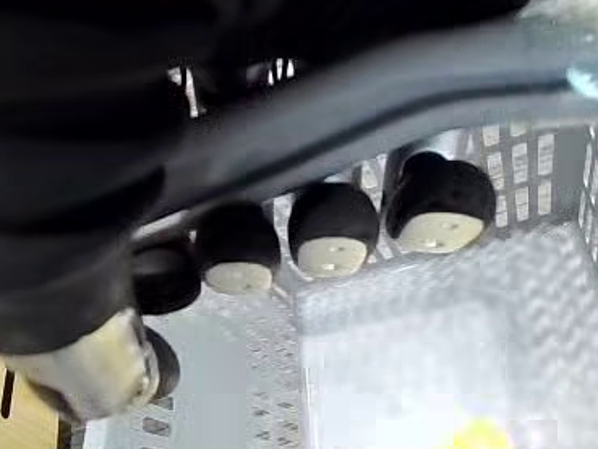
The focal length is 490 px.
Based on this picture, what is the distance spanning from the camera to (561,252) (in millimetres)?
371

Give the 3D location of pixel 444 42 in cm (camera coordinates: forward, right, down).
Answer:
(8.2, 2.2, -2.7)

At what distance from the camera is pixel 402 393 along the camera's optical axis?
362mm

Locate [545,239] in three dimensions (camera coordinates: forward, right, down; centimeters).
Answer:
(37.9, 17.5, 1.2)

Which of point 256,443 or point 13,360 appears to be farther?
point 256,443

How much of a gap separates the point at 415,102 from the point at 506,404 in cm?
30.8

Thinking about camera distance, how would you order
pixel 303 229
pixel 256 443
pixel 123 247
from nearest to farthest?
pixel 123 247 < pixel 303 229 < pixel 256 443

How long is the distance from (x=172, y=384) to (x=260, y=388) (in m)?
0.241

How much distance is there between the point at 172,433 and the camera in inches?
9.90

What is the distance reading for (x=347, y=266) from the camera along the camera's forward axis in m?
0.110

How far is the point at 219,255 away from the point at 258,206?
0.49 inches

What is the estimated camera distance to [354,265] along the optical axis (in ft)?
0.360

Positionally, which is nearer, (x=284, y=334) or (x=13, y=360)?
(x=13, y=360)

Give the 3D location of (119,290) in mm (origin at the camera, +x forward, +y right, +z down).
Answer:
(70, -27, 10)

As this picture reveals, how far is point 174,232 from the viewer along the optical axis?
0.101 meters

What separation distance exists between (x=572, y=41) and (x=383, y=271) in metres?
0.342

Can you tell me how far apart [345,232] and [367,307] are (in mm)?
317

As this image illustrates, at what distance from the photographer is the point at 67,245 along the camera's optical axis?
2.26 inches

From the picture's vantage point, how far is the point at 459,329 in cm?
37.3

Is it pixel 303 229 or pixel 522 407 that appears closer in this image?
pixel 303 229

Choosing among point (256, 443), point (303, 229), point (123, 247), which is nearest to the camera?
point (123, 247)

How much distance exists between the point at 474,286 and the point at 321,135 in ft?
1.084

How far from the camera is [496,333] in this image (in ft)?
1.188
